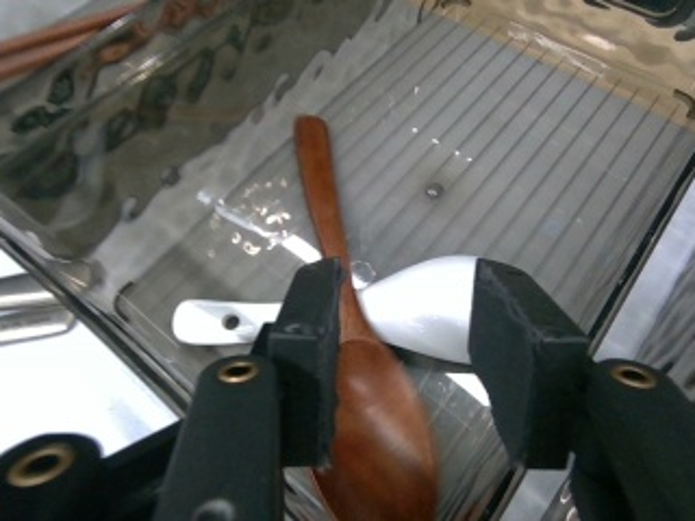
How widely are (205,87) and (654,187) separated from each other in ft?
0.663

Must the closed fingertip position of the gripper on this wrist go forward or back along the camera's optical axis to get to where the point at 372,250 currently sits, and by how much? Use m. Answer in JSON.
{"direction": "forward", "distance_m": 0.087}

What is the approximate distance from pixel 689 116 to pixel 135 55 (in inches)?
9.74

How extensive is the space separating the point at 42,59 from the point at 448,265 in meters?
0.251

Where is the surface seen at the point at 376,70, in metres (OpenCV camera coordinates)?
(0.016, -0.103, 0.254)

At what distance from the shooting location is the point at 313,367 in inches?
2.83

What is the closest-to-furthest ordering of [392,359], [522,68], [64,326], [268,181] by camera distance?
[392,359] → [64,326] → [268,181] → [522,68]

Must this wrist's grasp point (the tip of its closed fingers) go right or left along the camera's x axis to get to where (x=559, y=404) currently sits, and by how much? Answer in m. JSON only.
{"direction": "right", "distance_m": 0.020}

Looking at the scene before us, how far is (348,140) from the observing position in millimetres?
231

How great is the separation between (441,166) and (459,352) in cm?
9.4

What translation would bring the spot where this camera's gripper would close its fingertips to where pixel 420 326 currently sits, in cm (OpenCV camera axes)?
(1.4, 1.7, 5.4)

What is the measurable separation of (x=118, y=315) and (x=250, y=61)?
125 mm

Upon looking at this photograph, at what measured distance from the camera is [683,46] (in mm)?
216

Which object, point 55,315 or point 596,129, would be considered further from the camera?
point 596,129

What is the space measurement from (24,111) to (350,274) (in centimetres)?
12.4

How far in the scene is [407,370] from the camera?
0.174 metres

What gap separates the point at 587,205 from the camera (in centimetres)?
20.2

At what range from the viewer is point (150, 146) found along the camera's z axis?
202 mm

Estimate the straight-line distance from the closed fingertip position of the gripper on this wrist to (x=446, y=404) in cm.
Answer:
7.5

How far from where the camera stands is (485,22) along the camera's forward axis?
26.5cm

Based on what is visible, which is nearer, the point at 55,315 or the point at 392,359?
the point at 392,359

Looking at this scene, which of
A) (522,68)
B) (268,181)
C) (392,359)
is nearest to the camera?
(392,359)

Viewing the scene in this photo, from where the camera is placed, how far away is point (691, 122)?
221 mm

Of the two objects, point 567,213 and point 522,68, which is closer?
point 567,213

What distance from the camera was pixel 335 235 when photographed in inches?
7.80

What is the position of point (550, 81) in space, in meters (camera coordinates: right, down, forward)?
(0.105, -0.093, 0.240)

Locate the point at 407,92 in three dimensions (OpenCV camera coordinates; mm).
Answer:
(31, -87, 244)
